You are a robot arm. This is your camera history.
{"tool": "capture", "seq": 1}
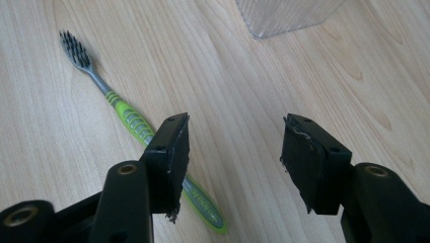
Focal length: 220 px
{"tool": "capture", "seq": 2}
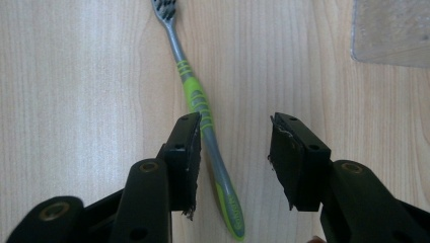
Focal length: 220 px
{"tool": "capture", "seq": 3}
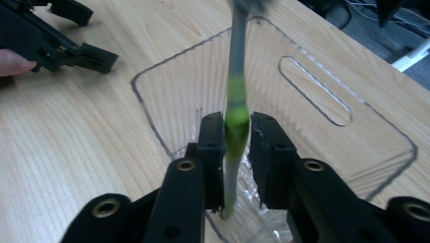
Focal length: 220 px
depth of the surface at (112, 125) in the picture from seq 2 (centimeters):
14.2
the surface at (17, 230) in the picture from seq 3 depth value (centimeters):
16.4
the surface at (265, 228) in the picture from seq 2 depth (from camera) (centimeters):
16.3
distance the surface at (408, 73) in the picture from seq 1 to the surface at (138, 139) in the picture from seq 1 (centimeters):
25.2
